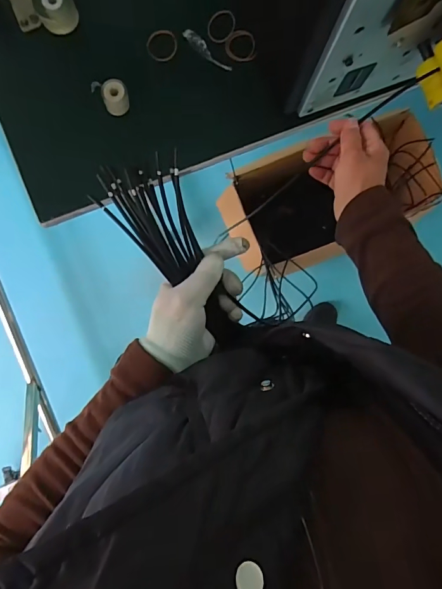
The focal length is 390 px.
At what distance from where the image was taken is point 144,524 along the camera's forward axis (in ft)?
0.38

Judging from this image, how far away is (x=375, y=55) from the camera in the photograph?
428 mm

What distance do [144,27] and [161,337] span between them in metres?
0.50

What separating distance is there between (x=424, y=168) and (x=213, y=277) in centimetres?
92.6

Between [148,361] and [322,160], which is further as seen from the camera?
[322,160]

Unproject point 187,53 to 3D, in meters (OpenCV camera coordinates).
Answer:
(-0.053, -0.376, 0.608)

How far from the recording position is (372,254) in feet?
1.32

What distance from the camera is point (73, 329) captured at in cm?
119.5

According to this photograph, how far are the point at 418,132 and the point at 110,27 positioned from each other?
0.82 metres

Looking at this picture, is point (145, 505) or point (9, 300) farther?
point (9, 300)

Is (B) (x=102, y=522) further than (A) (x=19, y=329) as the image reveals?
No

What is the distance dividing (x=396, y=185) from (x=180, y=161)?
0.76 meters

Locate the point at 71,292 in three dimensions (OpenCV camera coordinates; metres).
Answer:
(-0.470, -0.005, 1.228)

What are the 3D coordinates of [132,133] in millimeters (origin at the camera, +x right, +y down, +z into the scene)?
(-148, -268, 648)

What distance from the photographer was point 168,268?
356 mm

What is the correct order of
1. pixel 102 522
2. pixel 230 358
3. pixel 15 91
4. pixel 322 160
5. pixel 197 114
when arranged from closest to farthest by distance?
pixel 102 522 → pixel 230 358 → pixel 322 160 → pixel 15 91 → pixel 197 114

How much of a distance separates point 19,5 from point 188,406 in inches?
23.72

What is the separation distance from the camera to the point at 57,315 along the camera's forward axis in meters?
1.19

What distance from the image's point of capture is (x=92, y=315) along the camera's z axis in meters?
1.23

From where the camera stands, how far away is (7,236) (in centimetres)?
118.1

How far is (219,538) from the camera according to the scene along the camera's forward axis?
13.0cm

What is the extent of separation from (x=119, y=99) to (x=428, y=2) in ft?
1.19

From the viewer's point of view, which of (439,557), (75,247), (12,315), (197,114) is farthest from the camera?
(75,247)
